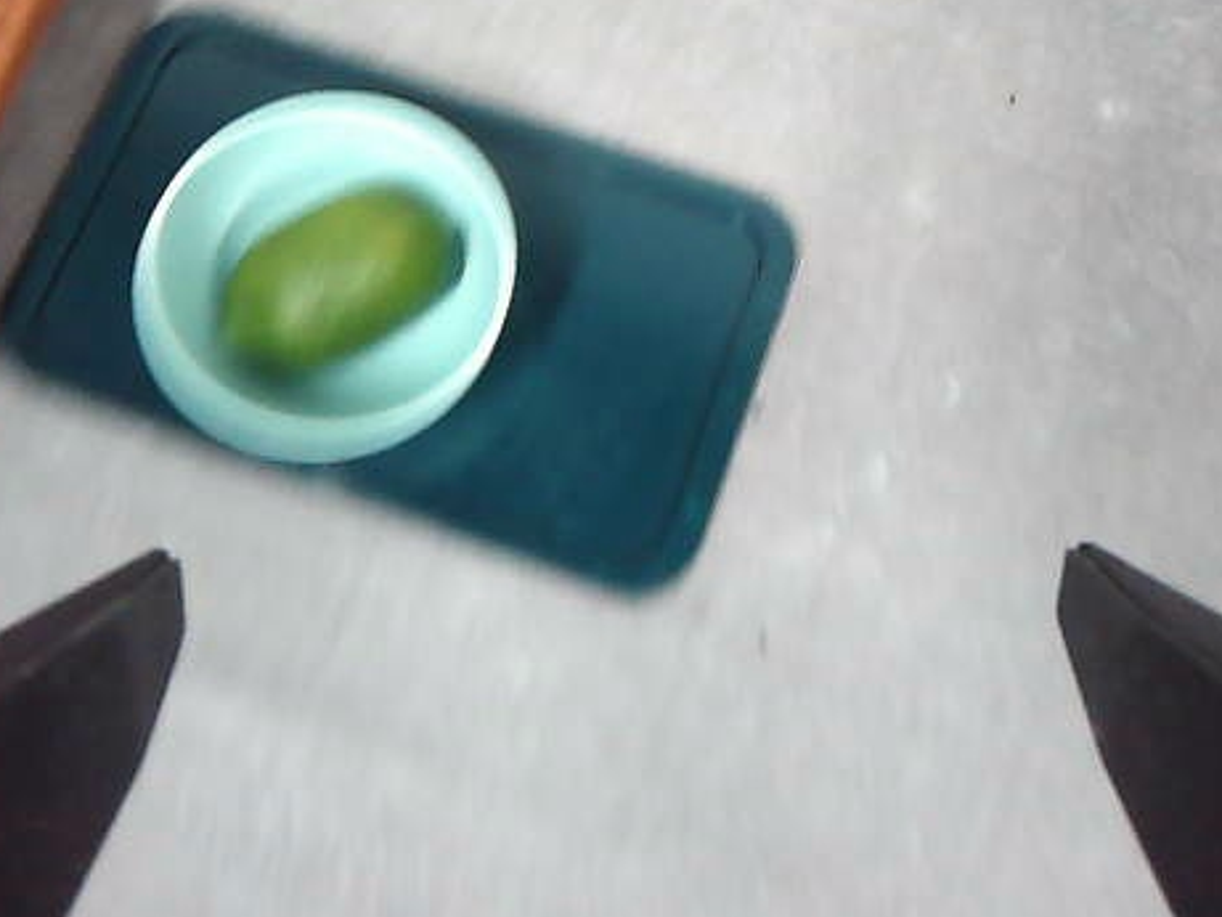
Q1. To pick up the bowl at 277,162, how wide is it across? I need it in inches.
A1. 4.8in.

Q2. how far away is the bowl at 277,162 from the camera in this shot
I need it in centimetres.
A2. 41.0cm.

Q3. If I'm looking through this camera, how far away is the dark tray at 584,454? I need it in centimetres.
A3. 43.9cm.

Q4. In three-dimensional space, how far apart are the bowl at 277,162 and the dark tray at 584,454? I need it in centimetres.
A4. 15.0cm.

